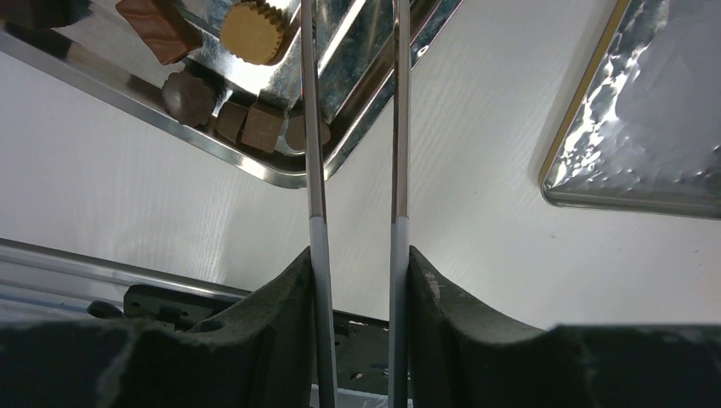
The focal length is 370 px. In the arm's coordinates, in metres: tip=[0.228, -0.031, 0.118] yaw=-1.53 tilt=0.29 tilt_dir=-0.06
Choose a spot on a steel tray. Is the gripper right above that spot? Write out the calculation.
Steel tray: pixel (102, 80)
Going straight down, the gripper lands at: (358, 145)
Gap right in the image ≈ -0.142 m
Gap up in the image ≈ 0.044 m
Image right, in the arm's axes = (cos(yaw), sin(yaw)) = (cos(-1.53), sin(-1.53)) = (0.041, -0.999)
Image up, in the arm's axes = (-sin(yaw), cos(yaw)) = (0.999, 0.041)
Move = gap right · image right + gap up · image up = -0.142 · (0.041, -0.999) + 0.044 · (0.999, 0.041) = (0.038, 0.144) m
Goal = tip + move = (0.228, -0.031) + (0.038, 0.144) = (0.266, 0.113) m
Distance to move = √(0.038² + 0.144²) = 0.149 m
Lined up (within 0.02 m)? 0.149 ≥ 0.02, so no
